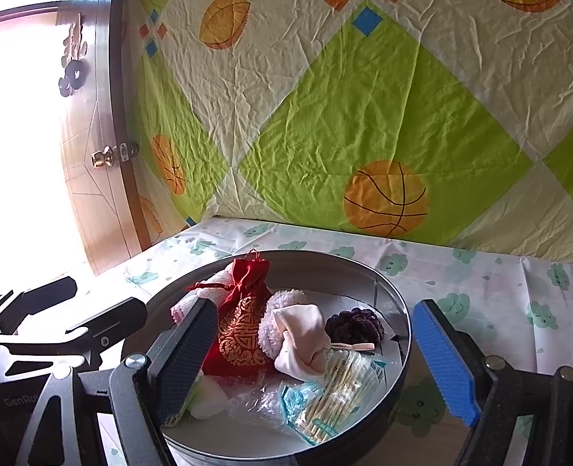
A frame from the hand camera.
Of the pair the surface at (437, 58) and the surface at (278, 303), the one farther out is the surface at (437, 58).
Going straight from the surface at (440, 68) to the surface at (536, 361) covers 15.4 in.
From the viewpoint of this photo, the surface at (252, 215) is 25.3 in away.
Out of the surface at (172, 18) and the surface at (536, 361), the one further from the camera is the surface at (172, 18).
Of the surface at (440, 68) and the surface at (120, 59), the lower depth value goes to the surface at (440, 68).
